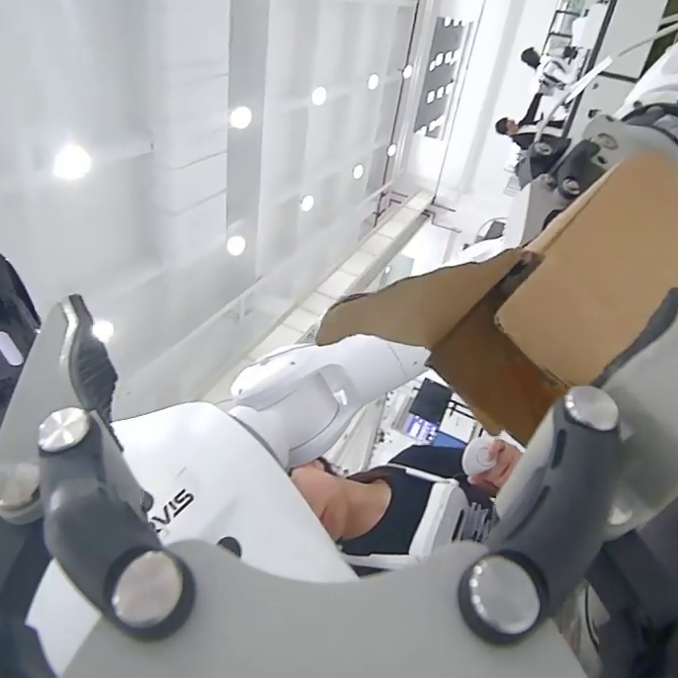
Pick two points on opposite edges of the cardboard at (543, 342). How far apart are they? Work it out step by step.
True size ~ 9.9 cm
Endpoints: (520, 440), (578, 200)
Apparent size = sqrt((578 - 520)**2 + (440 - 200)**2) = 247 px
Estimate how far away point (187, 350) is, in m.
5.278
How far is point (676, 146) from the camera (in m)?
0.245
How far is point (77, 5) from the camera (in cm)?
355.2
